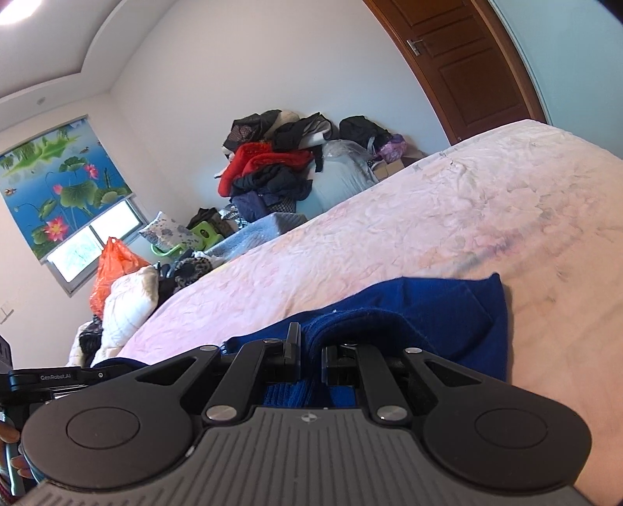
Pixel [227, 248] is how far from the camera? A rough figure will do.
113 cm
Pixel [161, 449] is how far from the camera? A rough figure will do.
4 cm
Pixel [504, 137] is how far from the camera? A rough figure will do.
44 cm
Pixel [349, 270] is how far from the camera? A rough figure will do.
42 cm
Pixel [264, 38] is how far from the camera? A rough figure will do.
185 cm
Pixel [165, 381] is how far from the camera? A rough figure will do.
7 cm
